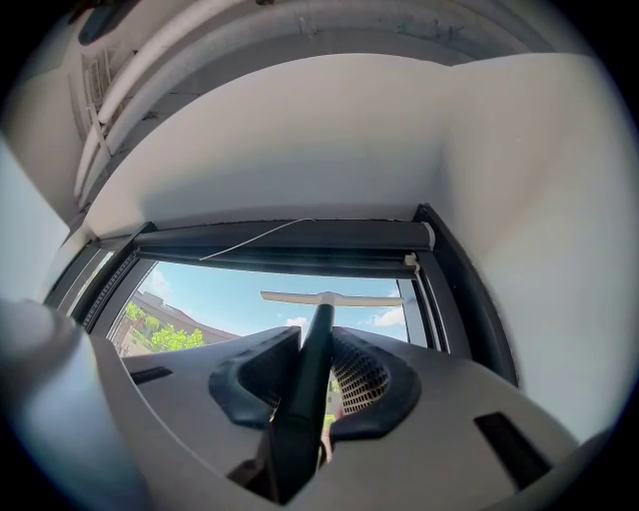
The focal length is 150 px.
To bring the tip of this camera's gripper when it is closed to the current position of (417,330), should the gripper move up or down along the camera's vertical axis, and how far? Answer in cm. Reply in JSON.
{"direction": "down", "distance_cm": 5.8}

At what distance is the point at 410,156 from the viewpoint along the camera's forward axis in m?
0.211

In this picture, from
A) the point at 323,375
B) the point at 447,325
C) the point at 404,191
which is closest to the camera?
the point at 323,375

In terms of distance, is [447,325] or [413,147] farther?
[413,147]

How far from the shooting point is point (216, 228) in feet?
0.925

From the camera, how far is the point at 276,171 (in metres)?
0.265

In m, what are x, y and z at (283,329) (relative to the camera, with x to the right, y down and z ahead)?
(-0.024, 0.052, 0.095)

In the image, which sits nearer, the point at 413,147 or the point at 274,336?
the point at 274,336

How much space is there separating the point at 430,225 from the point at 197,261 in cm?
45.3

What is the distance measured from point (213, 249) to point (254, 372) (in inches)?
10.95

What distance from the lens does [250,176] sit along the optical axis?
27.6 centimetres

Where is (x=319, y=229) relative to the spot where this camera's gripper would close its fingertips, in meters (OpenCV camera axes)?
(0.011, -0.092, 0.135)

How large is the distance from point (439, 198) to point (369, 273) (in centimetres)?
19.7

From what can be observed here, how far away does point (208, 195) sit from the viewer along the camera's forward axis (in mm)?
313

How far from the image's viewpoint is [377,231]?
0.752ft

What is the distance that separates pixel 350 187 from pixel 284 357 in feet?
0.926

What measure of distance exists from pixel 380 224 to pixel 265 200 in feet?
0.798

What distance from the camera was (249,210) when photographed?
33.6 cm

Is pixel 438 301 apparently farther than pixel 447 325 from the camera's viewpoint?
Yes

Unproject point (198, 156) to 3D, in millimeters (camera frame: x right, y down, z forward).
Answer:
(-259, -210, 242)

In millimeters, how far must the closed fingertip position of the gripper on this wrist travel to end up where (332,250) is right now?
143

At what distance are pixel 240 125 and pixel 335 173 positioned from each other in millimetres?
197

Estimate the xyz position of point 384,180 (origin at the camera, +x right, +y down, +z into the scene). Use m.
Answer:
(0.125, -0.136, 0.251)

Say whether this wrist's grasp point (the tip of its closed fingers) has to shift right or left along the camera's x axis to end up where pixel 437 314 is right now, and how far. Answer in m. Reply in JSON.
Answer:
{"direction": "right", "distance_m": 0.154}

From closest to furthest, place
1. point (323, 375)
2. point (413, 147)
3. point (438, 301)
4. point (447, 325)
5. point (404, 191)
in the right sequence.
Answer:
point (323, 375) < point (447, 325) < point (438, 301) < point (413, 147) < point (404, 191)

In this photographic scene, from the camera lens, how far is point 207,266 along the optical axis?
0.255 m

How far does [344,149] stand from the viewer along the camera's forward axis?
0.224m
